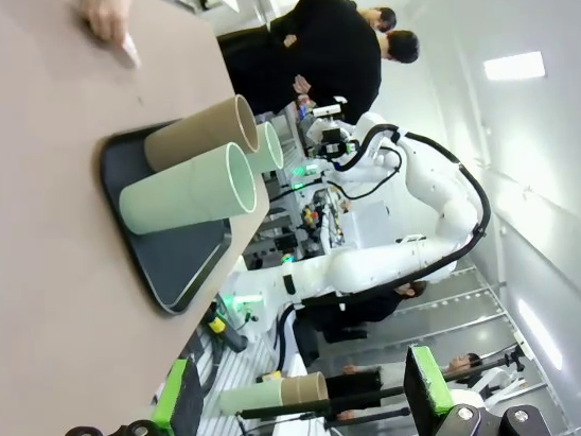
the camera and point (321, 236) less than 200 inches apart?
Yes
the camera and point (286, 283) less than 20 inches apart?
No
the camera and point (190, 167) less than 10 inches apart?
No
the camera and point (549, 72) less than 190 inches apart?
Yes
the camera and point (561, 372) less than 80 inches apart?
No
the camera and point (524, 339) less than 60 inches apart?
No
